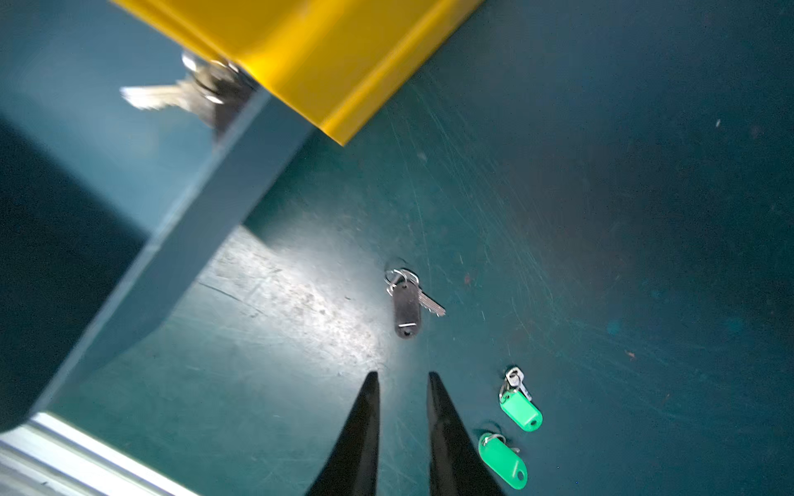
The black-tagged silver key near (406, 290) is located 0.137 m from the end effector's fingertips.
